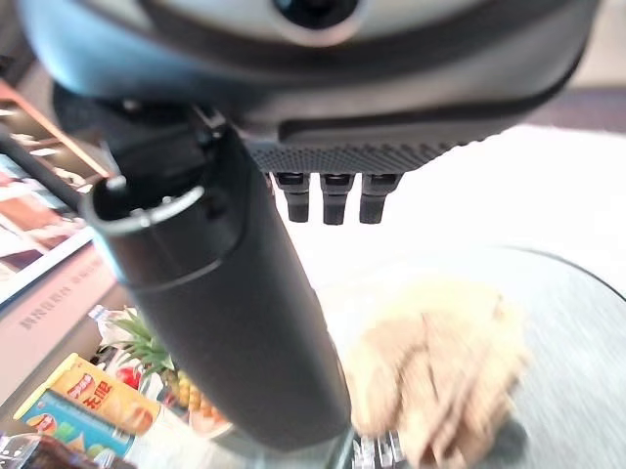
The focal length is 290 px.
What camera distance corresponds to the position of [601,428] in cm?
19.4

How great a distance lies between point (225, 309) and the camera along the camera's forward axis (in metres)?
0.06

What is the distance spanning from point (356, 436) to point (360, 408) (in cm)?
6.4

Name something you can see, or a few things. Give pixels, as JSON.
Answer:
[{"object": "cloth", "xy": [441, 367]}]

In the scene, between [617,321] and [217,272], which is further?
[617,321]

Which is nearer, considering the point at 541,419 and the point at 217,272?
the point at 217,272

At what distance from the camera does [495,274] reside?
35.0 centimetres

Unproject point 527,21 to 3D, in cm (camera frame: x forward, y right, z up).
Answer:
(4.3, 3.2, 3.3)

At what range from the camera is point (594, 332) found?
23.7 centimetres

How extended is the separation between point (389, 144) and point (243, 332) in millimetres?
53

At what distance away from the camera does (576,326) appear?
0.820 ft

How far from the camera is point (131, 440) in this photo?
1.835 feet

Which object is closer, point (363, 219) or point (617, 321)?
point (363, 219)

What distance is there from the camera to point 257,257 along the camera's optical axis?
6.3cm

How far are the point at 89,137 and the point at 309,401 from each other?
79 mm

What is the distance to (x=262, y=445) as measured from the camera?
0.299ft

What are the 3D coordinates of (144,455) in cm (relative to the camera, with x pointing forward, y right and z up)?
(50.8, -28.4, -36.4)

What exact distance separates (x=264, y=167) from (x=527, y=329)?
30.5 cm
